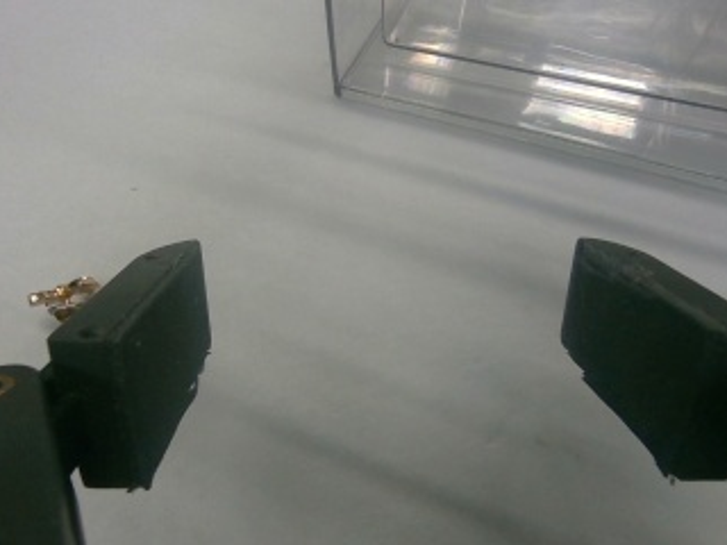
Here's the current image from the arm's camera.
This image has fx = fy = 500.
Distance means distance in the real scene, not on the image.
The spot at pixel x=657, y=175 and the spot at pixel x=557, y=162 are 3.0 centimetres apart.
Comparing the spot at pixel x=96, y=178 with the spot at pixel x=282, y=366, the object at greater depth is the spot at pixel x=96, y=178.
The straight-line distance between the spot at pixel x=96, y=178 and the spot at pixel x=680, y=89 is 20.2 centimetres.
